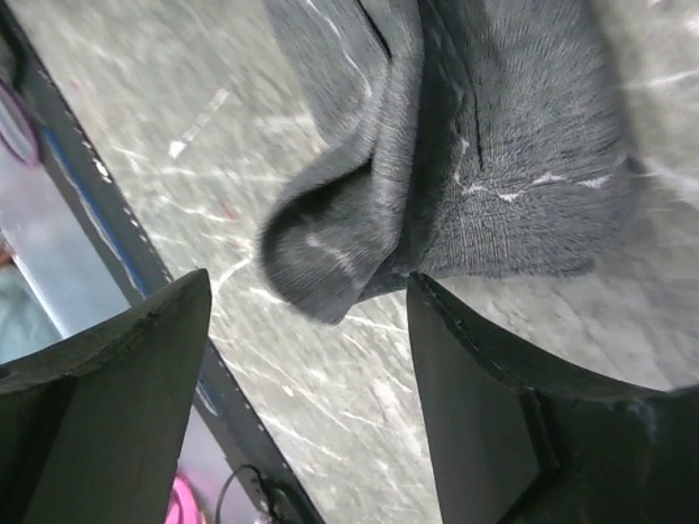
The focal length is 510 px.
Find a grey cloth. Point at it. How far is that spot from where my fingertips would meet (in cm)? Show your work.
Where the fingertips would meet: at (305, 285), depth: about 14.9 cm
Grey cloth: at (440, 35), depth: about 15.6 cm
Forward = object depth - fingertip depth = 15.6 - 14.9 = 0.7 cm
Right of the fingertips: about 4.1 cm
Down from the fingertips: about -7.5 cm
Straight-line distance = sqrt(forward^2 + right^2 + down^2) = sqrt(0.7^2 + 4.1^2 + (-7.5)^2) = 8.6 cm
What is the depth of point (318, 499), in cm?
40.5
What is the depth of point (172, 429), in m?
0.12
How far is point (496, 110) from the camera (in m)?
0.15
